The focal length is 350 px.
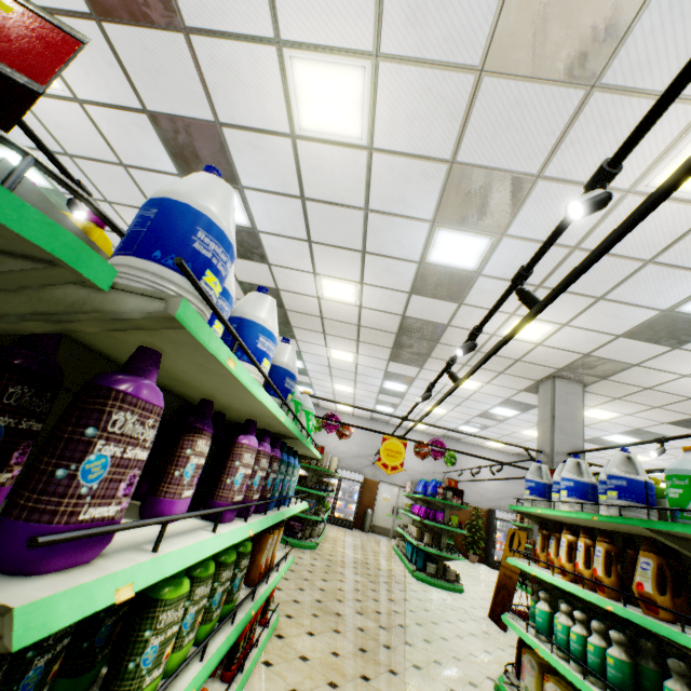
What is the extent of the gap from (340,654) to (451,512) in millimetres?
13959

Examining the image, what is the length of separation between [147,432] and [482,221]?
4.43 m

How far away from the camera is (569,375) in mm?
7578

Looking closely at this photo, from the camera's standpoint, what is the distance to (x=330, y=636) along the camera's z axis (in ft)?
13.4

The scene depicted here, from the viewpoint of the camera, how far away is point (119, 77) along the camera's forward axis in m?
3.71

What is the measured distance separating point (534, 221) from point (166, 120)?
177 inches

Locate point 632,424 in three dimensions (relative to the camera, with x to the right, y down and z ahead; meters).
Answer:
(7.80, 2.16, 9.40)

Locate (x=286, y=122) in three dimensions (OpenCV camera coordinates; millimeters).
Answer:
(-632, -2396, 3713)

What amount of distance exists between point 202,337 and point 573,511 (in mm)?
3881

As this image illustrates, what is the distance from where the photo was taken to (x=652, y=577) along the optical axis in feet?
7.76

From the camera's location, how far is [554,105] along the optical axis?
296 centimetres

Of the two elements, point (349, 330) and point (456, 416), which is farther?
point (456, 416)

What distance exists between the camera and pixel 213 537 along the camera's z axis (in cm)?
134

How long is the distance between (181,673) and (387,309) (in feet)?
19.7

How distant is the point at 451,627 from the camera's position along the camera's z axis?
219 inches

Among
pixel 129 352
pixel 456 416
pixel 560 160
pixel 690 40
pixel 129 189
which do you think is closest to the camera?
pixel 129 352

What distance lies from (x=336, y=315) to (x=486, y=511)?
534 inches

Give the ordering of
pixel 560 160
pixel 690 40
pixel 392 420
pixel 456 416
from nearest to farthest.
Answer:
pixel 690 40 < pixel 560 160 < pixel 456 416 < pixel 392 420

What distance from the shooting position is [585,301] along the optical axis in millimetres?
5203

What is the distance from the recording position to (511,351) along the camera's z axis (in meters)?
7.23

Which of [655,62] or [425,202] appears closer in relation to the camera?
[655,62]

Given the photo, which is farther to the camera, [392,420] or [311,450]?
[392,420]

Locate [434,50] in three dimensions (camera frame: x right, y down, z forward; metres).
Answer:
(0.72, -2.40, 2.81)
